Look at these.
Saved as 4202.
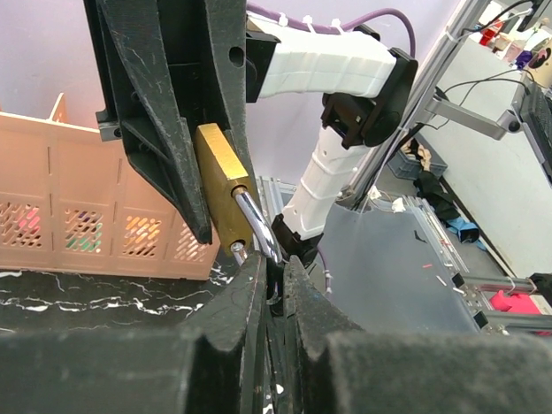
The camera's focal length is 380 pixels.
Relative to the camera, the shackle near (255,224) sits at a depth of 150 millimeters.
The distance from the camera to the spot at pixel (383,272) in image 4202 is 867 millimeters.
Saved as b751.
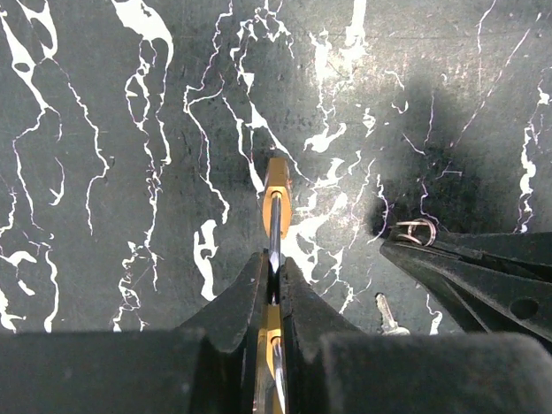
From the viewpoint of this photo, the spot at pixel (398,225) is 205 millimeters away.
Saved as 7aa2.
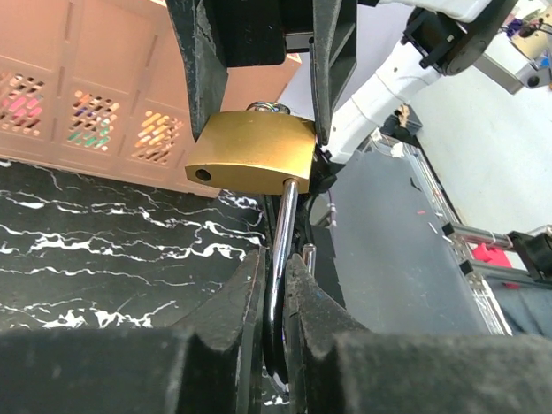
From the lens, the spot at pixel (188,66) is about 192 millimeters away.
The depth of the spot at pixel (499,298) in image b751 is 139 millimeters.
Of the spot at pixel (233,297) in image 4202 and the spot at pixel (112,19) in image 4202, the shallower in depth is the spot at pixel (233,297) in image 4202.
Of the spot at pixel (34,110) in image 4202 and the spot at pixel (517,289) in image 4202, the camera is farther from the spot at pixel (517,289) in image 4202.
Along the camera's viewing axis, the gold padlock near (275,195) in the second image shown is 164 millimeters out.
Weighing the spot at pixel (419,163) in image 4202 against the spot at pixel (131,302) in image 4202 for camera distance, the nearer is the spot at pixel (131,302) in image 4202.
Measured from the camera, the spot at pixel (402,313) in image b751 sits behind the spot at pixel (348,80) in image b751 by 46 millimeters.
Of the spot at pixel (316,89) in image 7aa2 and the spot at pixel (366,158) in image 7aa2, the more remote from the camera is the spot at pixel (366,158) in image 7aa2.
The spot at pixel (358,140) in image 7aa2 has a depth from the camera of 583 millimeters.
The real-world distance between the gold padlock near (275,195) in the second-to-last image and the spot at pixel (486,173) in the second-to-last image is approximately 121 millimeters.
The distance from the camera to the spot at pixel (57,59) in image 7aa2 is 404 millimeters.
